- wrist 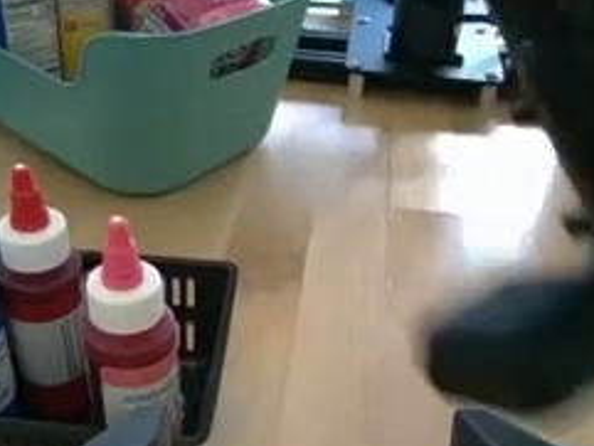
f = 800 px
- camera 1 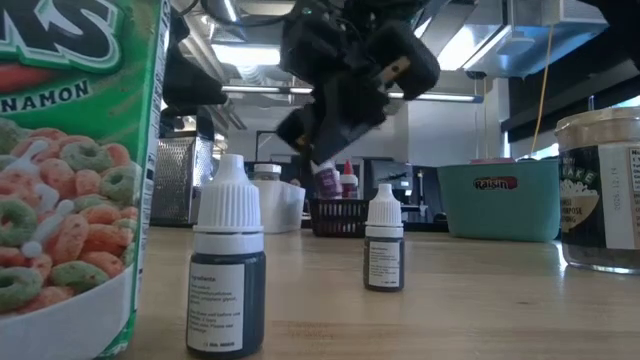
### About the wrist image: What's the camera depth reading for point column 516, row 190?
22.0 inches.

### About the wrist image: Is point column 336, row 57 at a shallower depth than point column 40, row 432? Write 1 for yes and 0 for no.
0

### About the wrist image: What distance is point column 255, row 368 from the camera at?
15.4 inches.

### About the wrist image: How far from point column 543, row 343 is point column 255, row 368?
8.0 inches.

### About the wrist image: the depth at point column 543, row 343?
8.4 inches.

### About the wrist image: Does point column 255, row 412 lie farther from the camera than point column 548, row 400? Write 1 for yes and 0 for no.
1

